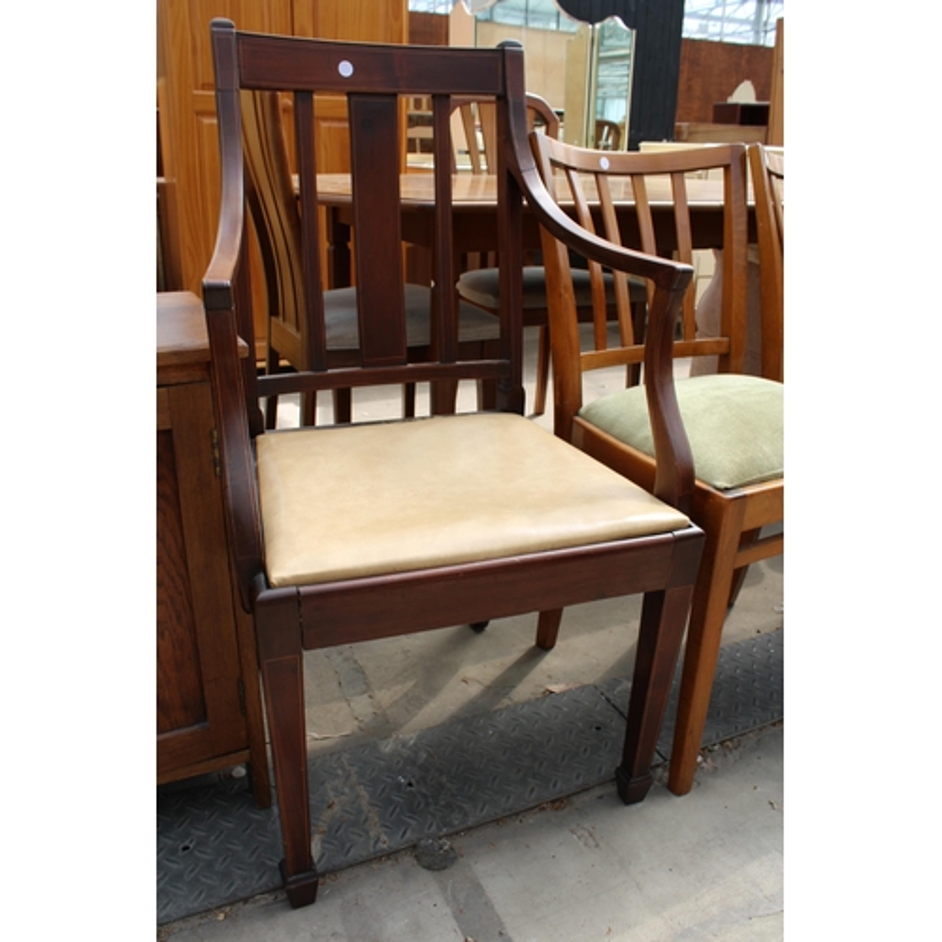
Depth to the wooden sideboard, please.
1.70 metres or so.
From the image, estimate how long the mahogany carver chair @ (422, 479) really is.
My estimate is 1.06 metres.
In the real world, how wide is the mahogany carver chair @ (422, 479)?
About 0.59 metres across.
From where this photo was taken, how far away is the mahogany carver chair @ (422, 479)?
1.72 metres, roughly.
